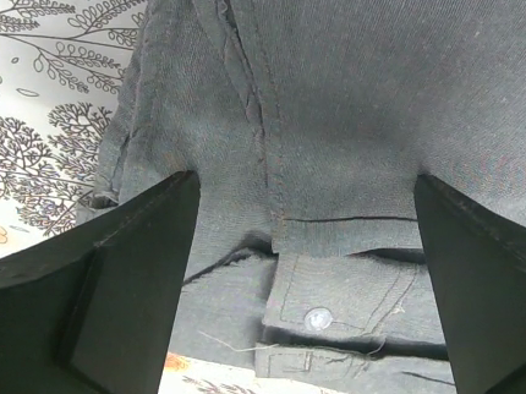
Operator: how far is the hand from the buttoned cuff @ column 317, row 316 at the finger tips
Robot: 7.6 centimetres
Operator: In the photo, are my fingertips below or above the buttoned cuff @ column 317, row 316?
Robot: above
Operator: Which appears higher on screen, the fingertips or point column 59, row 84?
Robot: point column 59, row 84
